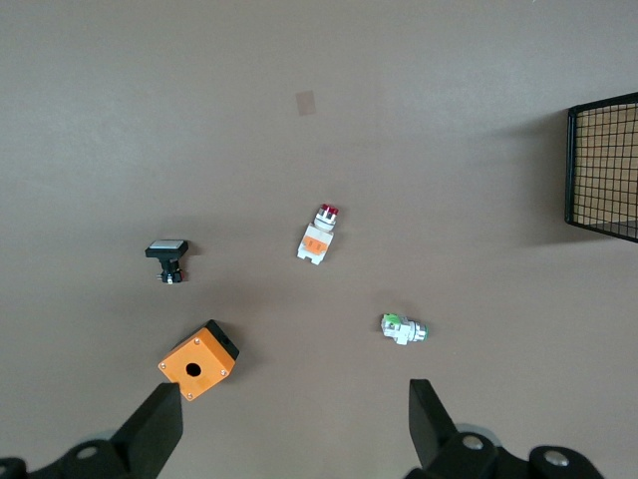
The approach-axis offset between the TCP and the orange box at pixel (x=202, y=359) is 35.1 cm.
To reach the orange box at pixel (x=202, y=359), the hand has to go left.
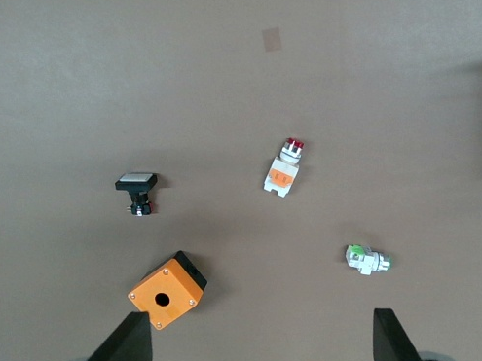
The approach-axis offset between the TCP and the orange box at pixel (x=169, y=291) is 35.1 cm.
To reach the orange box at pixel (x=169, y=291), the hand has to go left.
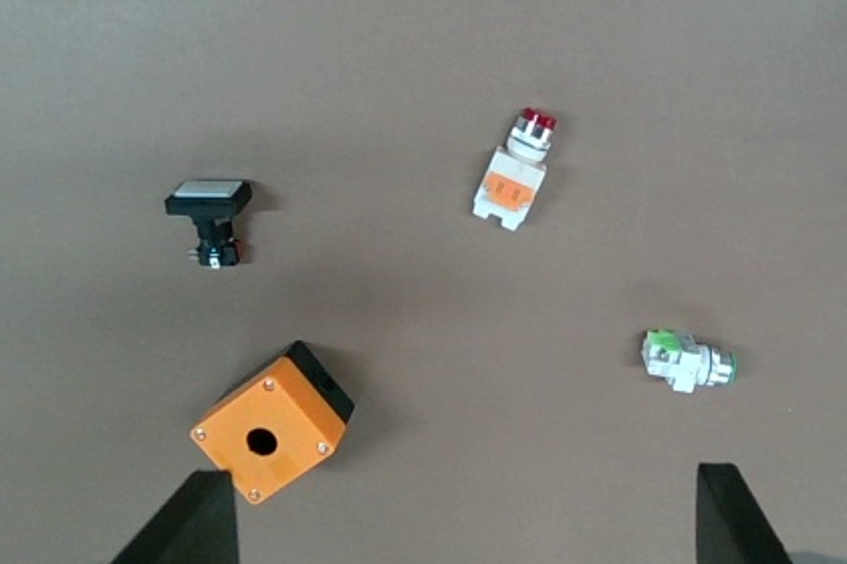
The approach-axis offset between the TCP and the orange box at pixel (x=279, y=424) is 35.1 cm.
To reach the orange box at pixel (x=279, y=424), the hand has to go left.
